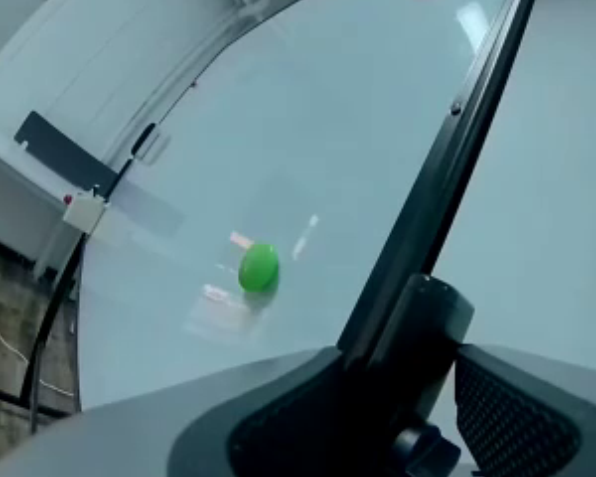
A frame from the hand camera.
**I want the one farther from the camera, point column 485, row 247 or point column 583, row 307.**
Point column 485, row 247 is deeper.

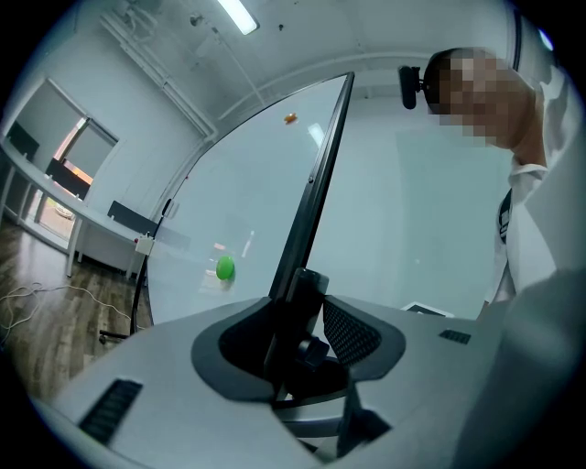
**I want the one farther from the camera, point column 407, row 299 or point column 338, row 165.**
Point column 338, row 165 is deeper.

